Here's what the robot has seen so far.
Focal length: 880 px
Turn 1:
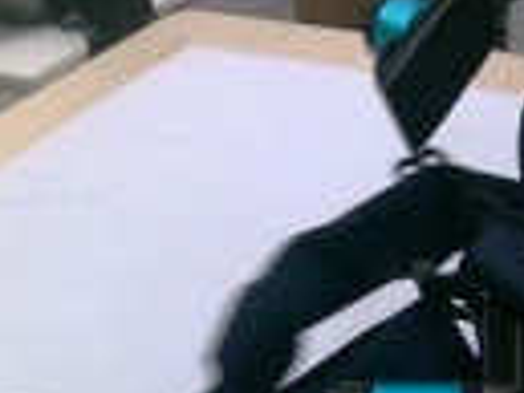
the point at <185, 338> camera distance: 37.6 centimetres
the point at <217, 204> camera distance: 46.3 centimetres
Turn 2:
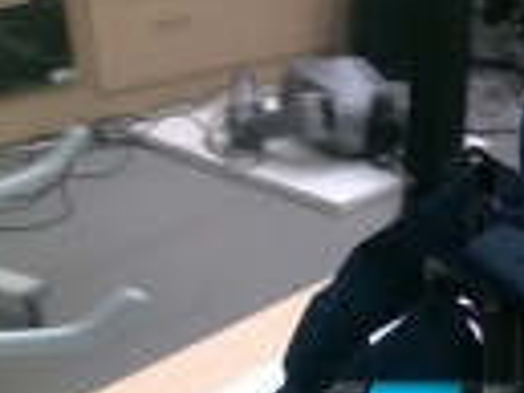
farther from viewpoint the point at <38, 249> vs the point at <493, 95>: the point at <493, 95>
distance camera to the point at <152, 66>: 314.5 centimetres
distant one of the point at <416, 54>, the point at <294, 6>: the point at <294, 6>
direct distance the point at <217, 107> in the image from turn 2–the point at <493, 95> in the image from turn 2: 104.1 centimetres
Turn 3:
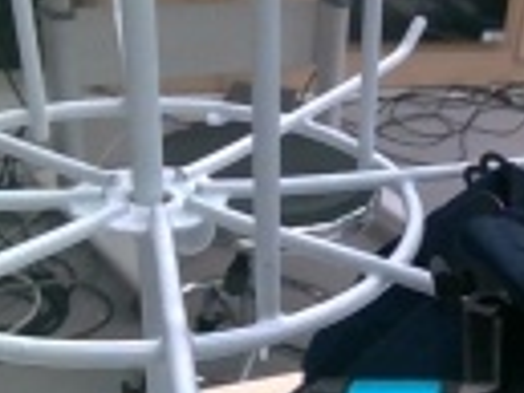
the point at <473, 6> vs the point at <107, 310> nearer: the point at <107, 310>
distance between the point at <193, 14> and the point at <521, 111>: 133.7 centimetres
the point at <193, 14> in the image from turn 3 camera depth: 184.4 centimetres
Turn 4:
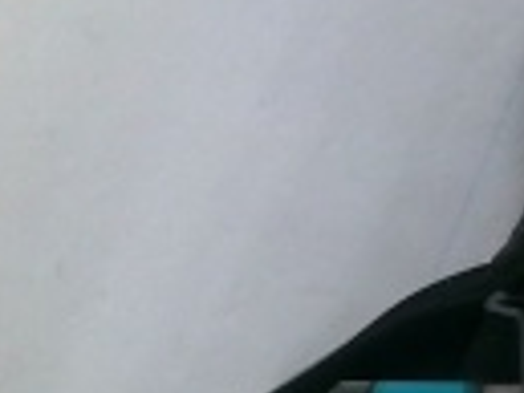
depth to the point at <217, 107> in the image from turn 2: 316.8 centimetres
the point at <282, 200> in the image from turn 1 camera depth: 46.0 centimetres
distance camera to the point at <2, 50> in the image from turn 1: 237.2 centimetres
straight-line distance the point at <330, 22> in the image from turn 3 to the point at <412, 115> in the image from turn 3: 78.6 centimetres
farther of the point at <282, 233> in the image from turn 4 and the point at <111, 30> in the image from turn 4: the point at <111, 30> in the image from turn 4
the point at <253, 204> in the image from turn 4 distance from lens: 13.8 centimetres
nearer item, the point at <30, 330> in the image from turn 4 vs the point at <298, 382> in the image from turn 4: the point at <298, 382> in the image from turn 4
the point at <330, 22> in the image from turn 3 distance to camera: 199.0 centimetres
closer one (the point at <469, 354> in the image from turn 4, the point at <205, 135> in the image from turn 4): the point at <469, 354> in the image from turn 4
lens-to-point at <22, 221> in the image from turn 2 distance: 242.6 centimetres
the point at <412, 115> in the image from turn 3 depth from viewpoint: 270.6 centimetres
